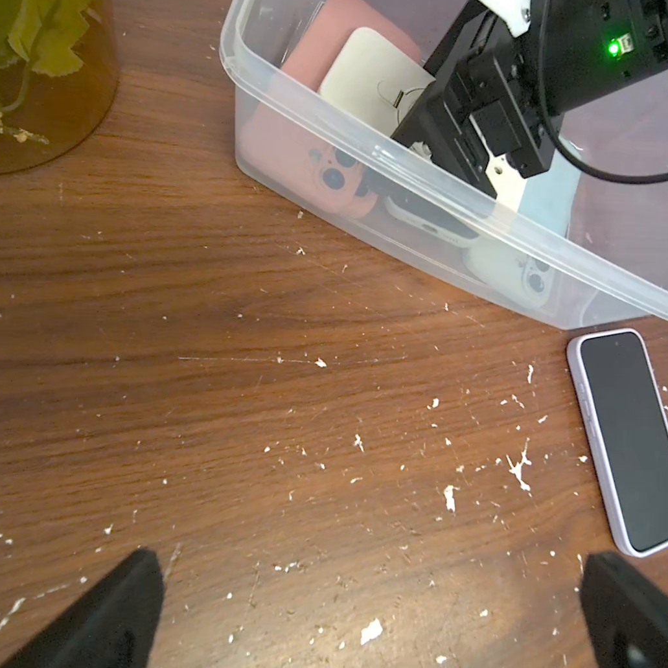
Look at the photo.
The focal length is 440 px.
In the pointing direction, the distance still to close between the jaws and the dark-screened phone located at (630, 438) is 19.0 cm.
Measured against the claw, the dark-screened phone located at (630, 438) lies right.
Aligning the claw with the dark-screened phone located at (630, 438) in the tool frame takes 20.2 cm right and 14.6 cm down.
